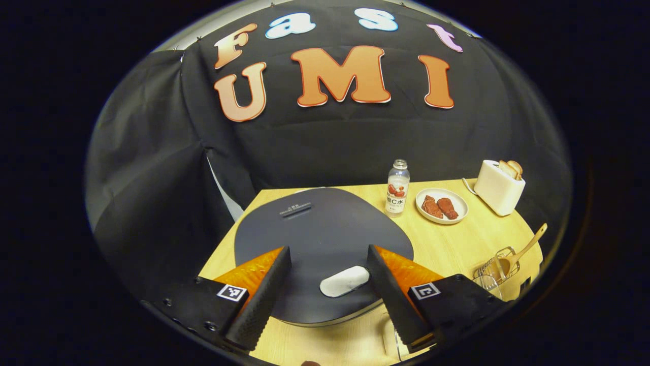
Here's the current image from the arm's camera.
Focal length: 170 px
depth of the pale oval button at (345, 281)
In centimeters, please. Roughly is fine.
About 12 cm from the camera.
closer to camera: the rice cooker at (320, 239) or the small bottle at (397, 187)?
That's the rice cooker.
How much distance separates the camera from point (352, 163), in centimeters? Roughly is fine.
Maybe 67 cm.
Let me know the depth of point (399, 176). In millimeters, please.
Estimated at 398 mm.
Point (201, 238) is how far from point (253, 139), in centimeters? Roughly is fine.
Straight line: 69 cm.
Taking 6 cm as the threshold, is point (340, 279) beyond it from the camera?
Yes
